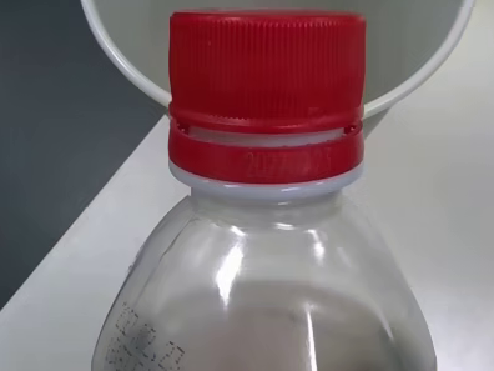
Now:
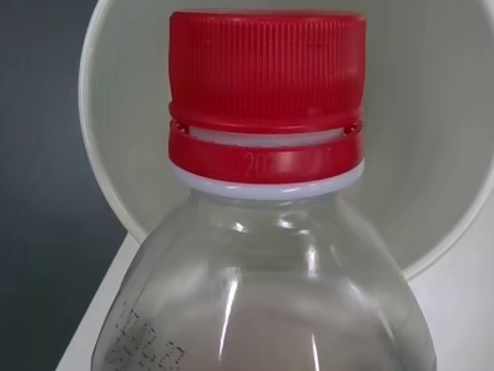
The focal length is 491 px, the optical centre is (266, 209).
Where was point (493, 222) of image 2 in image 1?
[482, 218]
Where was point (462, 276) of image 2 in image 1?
[445, 268]
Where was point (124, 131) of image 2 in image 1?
out of view
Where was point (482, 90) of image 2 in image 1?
out of view
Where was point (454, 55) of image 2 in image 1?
out of view
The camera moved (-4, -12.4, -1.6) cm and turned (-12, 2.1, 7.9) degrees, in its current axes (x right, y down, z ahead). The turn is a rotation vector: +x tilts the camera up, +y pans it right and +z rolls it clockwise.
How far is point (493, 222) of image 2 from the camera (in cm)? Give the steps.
Match in image 1: (482, 218)
Lens distortion: small
With the camera's turn undone = (482, 218) rotated by (12, -2.1, -7.9) degrees = (458, 86)
Parallax in y = 86 - 222 = -136 px
Pixels from centre = 86 - 209 = -123 px
Depth = (focal length · move down - pixels from centre · move ahead) / parallax = (491 · (-12.4) - (-123) · (-1.6)) / (-136) = (-6088.4 - 196.8) / (-136) = -6285.2 / (-136) = 46.2 cm
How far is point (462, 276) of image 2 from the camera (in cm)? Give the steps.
Match in image 1: (445, 268)
Lens distortion: small
With the camera's turn undone = (445, 268) rotated by (12, -2.1, -7.9) degrees = (424, 141)
Parallax in y = 141 - 276 = -135 px
Pixels from centre = 141 - 209 = -68 px
Depth = (focal length · move down - pixels from centre · move ahead) / parallax = (491 · (-12.4) - (-68) · (-1.6)) / (-135) = (-6088.4 - 108.8) / (-135) = -6197.2 / (-135) = 45.9 cm
